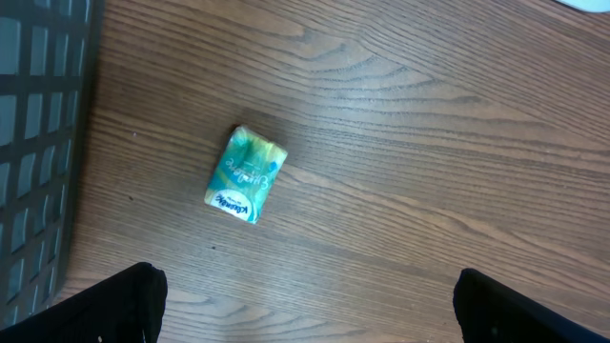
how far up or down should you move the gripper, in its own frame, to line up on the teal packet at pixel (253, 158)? Down by 3.3 centimeters.
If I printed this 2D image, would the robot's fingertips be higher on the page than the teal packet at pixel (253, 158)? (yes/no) No.
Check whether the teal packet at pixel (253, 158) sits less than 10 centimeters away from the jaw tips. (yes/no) No.
